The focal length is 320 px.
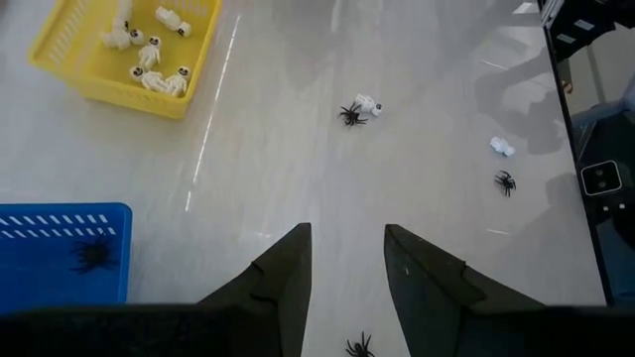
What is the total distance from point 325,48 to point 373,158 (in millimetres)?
151

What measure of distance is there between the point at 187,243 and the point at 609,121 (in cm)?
139.6

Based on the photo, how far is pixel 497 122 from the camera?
0.453 metres

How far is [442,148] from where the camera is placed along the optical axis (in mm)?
403

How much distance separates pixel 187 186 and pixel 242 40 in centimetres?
18.2

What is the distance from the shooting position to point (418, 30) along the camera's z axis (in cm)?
46.2

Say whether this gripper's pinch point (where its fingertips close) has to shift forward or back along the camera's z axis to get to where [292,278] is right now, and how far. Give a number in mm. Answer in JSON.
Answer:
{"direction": "back", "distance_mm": 41}

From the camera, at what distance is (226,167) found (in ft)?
1.014

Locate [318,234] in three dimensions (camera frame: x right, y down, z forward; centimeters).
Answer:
(-0.1, 5.2, 31.7)

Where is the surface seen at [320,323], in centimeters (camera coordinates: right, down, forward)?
(0.1, 12.9, 29.1)

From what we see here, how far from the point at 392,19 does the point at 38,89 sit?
416 mm

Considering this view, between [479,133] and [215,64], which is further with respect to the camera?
[479,133]

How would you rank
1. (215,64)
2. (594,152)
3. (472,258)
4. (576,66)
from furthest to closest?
(576,66) > (594,152) > (472,258) > (215,64)

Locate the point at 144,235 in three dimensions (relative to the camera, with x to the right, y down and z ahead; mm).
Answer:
(-148, 45, 268)

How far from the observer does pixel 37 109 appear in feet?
0.891

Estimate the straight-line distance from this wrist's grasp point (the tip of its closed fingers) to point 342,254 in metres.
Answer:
0.215

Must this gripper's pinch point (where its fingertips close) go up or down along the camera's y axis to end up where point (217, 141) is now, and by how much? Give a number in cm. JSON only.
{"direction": "up", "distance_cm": 5.8}

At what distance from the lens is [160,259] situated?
0.266 meters

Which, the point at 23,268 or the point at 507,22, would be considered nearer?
the point at 23,268

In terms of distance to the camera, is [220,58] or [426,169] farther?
[426,169]

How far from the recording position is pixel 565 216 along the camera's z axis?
1.440 feet

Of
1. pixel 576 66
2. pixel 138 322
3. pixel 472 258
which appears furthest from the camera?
pixel 576 66

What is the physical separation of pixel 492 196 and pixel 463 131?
0.093 meters

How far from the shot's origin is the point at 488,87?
1.548 feet

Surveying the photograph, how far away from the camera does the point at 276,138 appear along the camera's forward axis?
0.335m

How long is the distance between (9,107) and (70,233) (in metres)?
0.128

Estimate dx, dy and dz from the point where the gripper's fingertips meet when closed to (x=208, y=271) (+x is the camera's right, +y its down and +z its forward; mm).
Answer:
(-106, 58, 165)
